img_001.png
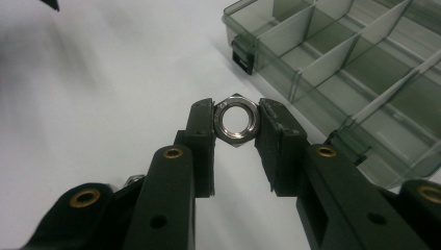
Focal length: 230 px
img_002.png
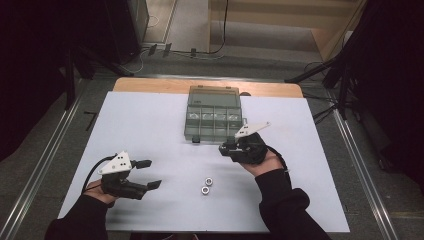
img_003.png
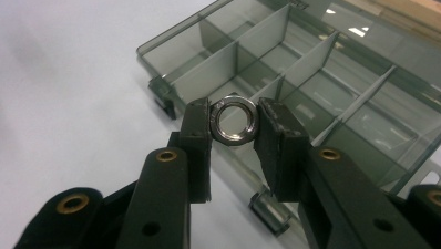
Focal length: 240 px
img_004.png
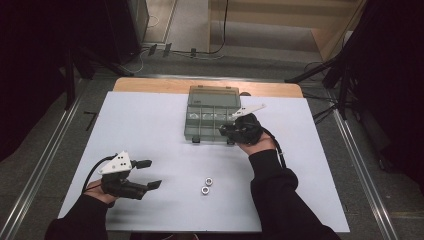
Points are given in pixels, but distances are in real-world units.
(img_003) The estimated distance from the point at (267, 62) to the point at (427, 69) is 140 mm.
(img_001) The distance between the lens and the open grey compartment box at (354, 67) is 200 mm.
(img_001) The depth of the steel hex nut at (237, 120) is 199 mm.
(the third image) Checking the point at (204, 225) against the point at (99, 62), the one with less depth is the point at (204, 225).
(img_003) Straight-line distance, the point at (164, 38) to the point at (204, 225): 150 mm.
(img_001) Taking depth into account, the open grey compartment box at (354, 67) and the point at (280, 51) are 67 mm apart.
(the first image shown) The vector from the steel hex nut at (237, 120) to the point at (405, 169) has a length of 119 mm.
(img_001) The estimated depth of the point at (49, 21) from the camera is 303 mm.
